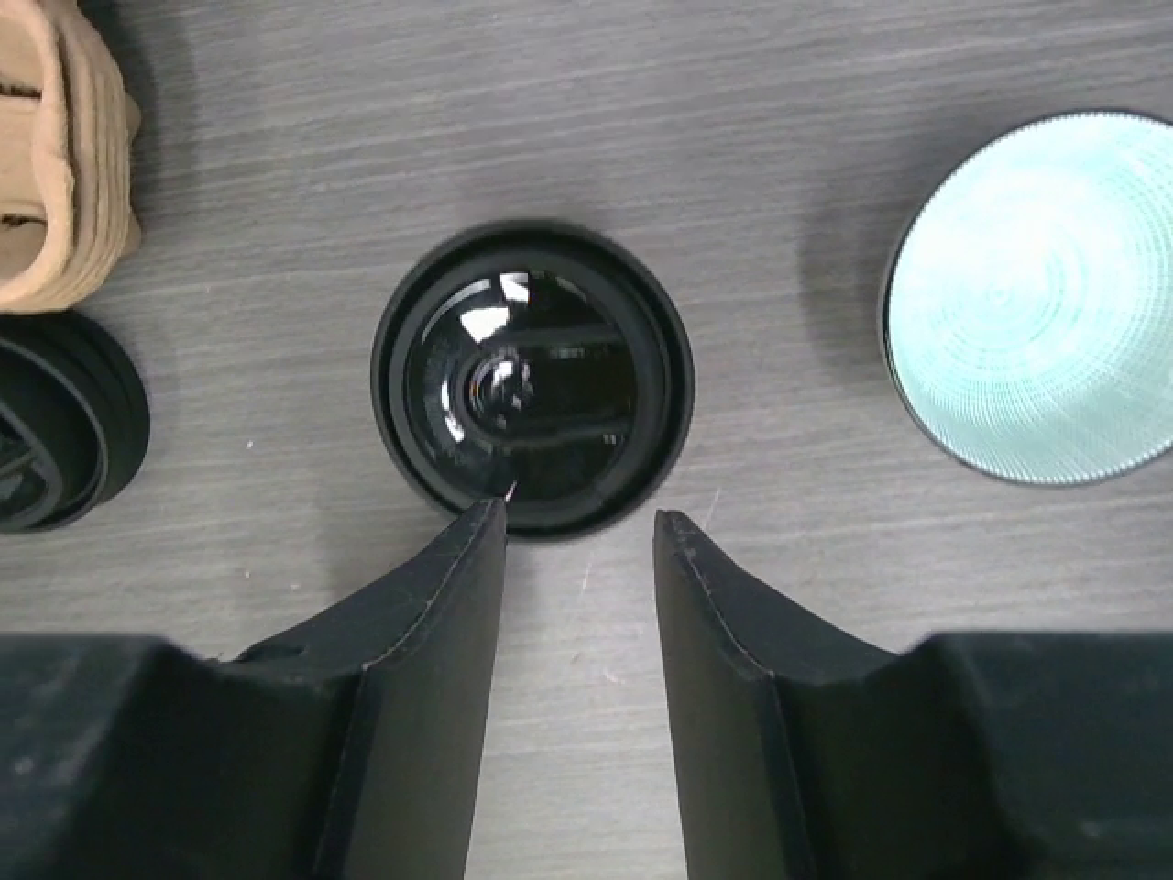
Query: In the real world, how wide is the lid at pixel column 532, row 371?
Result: 0.085 meters
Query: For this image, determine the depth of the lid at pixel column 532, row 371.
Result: 0.181 meters
